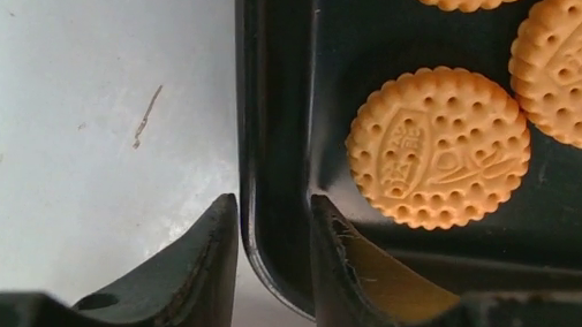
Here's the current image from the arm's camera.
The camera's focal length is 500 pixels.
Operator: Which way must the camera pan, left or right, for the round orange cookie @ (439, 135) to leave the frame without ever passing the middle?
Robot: left
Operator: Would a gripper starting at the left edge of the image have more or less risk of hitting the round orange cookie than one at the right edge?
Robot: less
